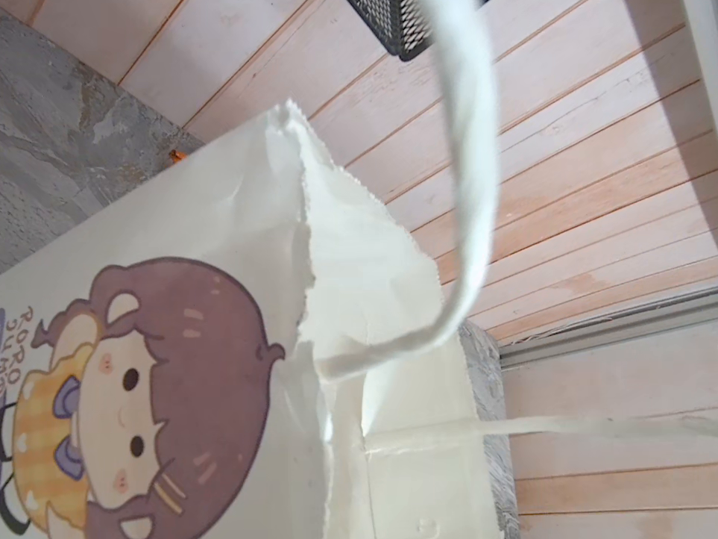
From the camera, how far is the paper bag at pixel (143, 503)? about 0.097 meters
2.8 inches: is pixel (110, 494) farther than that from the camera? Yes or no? yes
